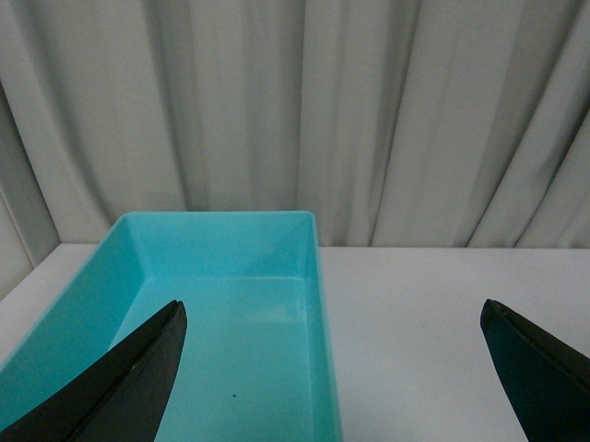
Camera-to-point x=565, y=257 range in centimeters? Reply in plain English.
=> The estimated depth of point x=565, y=257 from the camera is 55.6 centimetres.
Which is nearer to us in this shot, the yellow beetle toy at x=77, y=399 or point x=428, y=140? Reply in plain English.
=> No yellow beetle toy in view, so I can't say.
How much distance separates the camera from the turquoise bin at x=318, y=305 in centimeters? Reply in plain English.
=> By my estimate, the turquoise bin at x=318, y=305 is 34.2 centimetres from the camera.
